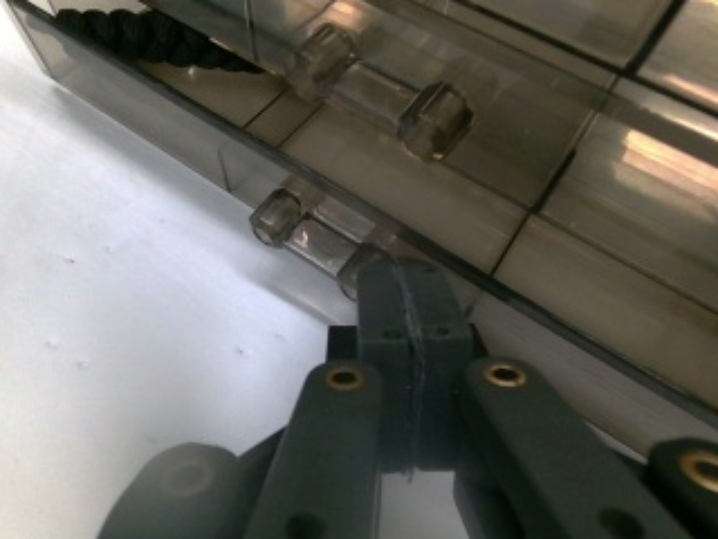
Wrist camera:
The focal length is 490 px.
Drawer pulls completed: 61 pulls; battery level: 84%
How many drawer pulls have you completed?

61 pulls

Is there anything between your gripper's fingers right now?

No, your fingers are closed together beside a clear handle, with nothing visible between them.

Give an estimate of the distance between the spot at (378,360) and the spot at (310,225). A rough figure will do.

Measured in 3D, the distance from the spot at (378,360) to the spot at (310,225) is 4 centimeters.

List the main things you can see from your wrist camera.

Smoky clear drawers, clear handles, black braided cord, white surface, dark gripper

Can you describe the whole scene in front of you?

Your dark gripper is reaching toward a smoky, see-through drawer unit with clear, knobbed handles. A black braided cord lies inside near the top left, and dark lines divide the panels. The unit sits beside a pale, shiny surface with a few small marks on it.

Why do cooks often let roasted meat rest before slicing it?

Resting helps the meat keep more of its juices when it is cut.

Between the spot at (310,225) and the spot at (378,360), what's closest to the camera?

Between the spot at (310,225) and the spot at (378,360), the lens is nearest to the spot at (378,360).

